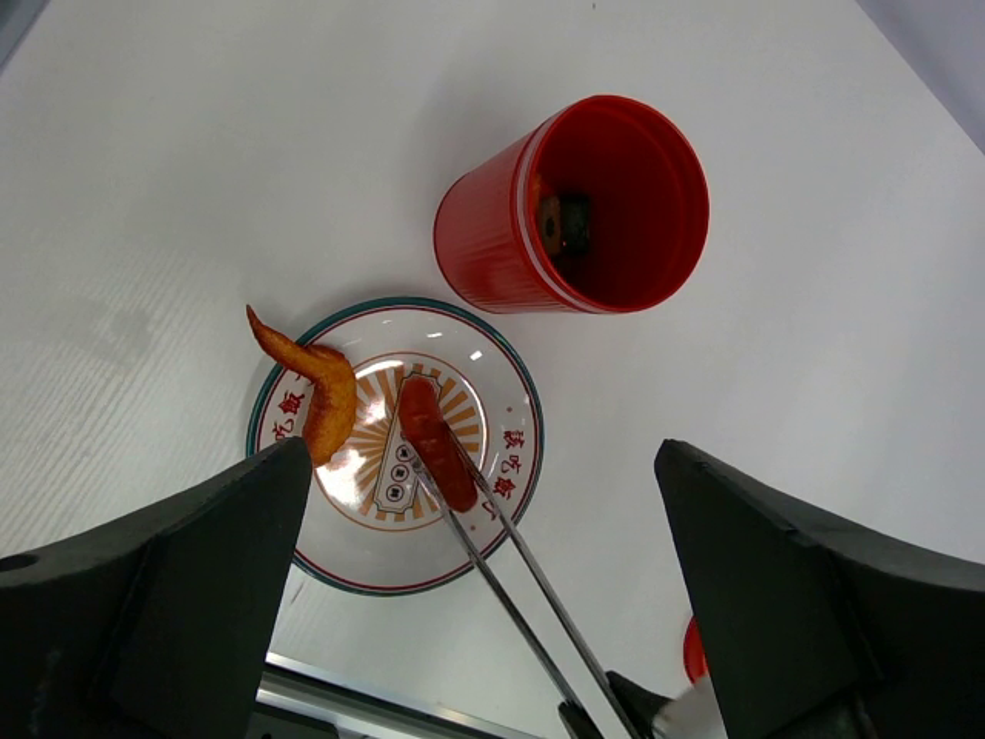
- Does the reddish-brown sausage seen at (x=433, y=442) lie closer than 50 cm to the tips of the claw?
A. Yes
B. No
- A. Yes
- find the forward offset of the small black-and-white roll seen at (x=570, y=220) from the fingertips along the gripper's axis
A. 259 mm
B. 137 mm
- A. 259 mm
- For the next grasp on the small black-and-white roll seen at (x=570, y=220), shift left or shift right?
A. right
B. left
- A. right
